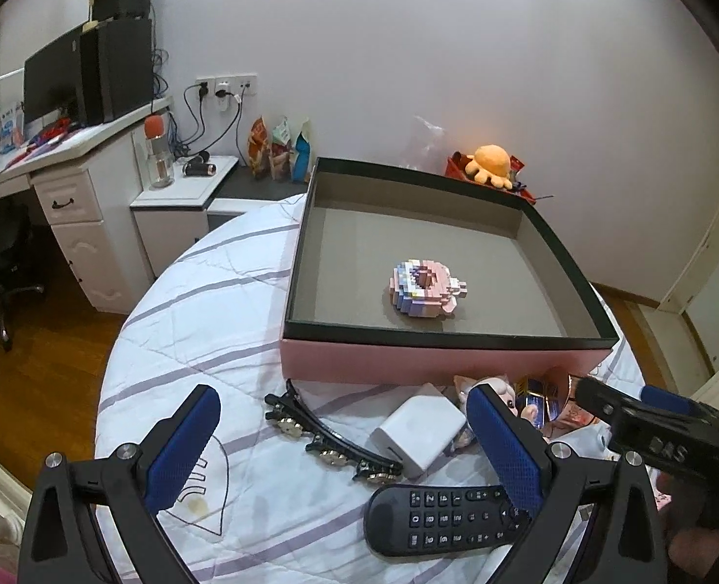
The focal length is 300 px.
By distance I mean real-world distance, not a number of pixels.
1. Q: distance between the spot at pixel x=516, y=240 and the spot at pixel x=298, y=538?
40.4 cm
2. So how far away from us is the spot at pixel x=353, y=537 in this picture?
12.4 cm
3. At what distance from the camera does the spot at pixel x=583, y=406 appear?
13.3 cm
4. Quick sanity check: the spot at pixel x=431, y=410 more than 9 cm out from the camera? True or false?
true
